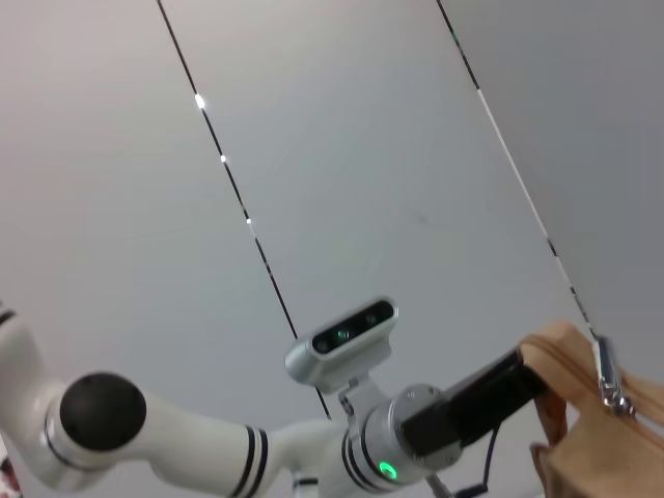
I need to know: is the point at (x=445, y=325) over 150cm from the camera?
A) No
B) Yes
A)
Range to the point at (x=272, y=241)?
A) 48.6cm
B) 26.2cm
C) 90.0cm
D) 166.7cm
C)
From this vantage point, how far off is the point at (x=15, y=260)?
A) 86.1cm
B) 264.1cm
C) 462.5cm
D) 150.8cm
A)
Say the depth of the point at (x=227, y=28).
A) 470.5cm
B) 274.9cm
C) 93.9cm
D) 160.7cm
C)
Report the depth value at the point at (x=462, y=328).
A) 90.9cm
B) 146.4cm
A)
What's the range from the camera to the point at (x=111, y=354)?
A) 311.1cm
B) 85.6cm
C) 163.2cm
B)
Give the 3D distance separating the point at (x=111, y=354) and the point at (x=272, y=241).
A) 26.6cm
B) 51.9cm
A)
